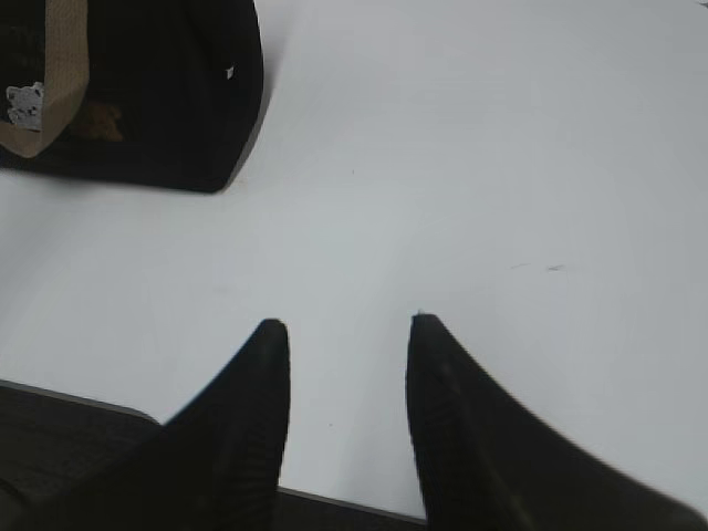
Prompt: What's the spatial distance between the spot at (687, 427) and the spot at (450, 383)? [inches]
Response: 12.3 in

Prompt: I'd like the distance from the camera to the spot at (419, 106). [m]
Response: 0.492 m

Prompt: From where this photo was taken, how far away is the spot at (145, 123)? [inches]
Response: 15.6 in

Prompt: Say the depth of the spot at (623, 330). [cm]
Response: 36.5 cm

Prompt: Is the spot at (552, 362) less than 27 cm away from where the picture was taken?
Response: No

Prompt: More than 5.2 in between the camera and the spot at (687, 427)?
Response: Yes

